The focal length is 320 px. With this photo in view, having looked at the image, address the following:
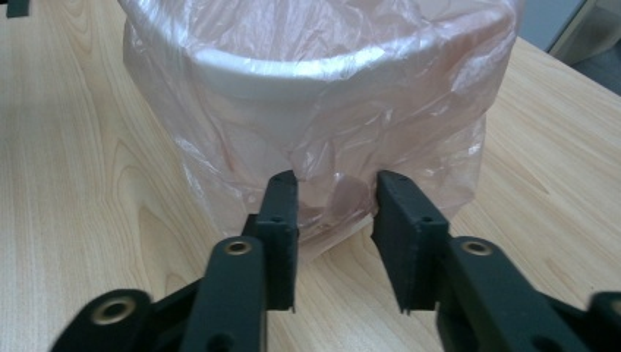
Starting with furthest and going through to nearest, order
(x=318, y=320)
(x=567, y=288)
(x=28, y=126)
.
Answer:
(x=28, y=126), (x=567, y=288), (x=318, y=320)

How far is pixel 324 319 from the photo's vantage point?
0.19m

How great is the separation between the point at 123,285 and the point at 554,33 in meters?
1.60

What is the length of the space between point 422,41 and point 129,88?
0.30 metres

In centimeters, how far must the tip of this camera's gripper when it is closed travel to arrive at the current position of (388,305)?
11.7

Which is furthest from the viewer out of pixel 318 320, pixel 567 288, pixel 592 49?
pixel 592 49

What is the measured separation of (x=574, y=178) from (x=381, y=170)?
0.845 feet

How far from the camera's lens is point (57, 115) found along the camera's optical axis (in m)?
0.27

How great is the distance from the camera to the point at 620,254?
0.744 feet

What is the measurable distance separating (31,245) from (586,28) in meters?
1.72

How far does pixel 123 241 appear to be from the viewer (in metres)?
0.21

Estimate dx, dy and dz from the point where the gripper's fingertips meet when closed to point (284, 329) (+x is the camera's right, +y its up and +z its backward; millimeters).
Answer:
(-23, -80, -72)

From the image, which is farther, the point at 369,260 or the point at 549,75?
the point at 549,75

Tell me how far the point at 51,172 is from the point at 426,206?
274 millimetres

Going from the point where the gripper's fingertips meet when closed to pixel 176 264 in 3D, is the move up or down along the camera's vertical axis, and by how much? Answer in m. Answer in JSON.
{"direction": "down", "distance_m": 0.048}

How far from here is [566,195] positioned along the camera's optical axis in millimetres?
255

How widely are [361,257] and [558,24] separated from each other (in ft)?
4.85

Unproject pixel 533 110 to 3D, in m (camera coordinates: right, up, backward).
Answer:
(0.225, 0.066, -0.316)

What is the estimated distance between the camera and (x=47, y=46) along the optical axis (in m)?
0.33

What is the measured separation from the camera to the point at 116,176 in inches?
9.43

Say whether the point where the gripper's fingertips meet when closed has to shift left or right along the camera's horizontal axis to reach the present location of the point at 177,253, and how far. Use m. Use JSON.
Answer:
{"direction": "left", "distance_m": 0.095}

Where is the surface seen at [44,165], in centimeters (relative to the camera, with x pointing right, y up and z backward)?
(-20.3, 0.9, -24.2)

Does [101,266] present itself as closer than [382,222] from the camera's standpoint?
No

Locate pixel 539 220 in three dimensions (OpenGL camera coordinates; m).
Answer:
(0.175, -0.033, -0.239)

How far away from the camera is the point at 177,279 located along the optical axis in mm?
197

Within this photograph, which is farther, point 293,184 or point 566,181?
point 566,181

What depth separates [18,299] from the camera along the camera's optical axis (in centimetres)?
18.5
